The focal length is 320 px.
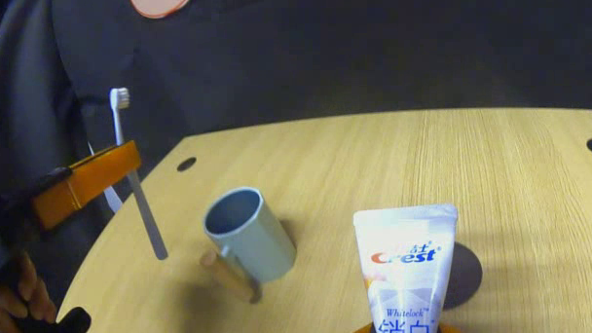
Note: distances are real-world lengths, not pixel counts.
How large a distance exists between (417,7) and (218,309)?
48.4 centimetres

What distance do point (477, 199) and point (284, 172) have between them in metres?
0.281

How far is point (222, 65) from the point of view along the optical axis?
544mm

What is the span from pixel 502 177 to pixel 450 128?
0.142 m

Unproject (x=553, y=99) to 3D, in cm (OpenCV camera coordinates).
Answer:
(38.3, -13.4, 35.0)

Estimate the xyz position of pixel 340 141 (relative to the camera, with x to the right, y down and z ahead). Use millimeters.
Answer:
(70, -45, 496)

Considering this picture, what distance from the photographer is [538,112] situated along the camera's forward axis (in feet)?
1.286

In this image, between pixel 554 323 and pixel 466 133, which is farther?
pixel 466 133

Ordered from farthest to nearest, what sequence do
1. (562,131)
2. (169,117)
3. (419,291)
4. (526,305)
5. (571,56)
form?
(169,117)
(562,131)
(571,56)
(526,305)
(419,291)

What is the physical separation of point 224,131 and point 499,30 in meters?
0.569

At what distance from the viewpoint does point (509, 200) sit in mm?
295

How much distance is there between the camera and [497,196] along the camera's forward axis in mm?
308

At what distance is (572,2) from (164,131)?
848 millimetres

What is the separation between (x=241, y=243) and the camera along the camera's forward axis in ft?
0.899

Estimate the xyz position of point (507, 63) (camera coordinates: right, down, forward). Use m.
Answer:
(0.284, -0.179, 0.347)

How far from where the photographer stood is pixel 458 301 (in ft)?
0.743

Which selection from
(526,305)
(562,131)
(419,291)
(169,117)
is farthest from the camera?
(169,117)

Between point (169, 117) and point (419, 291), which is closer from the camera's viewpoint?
point (419, 291)

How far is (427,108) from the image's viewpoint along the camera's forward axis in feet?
1.549

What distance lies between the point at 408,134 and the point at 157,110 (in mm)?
580

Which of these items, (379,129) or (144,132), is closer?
(379,129)

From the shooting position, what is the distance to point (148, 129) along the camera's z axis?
724 millimetres

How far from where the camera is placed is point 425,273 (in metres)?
0.110
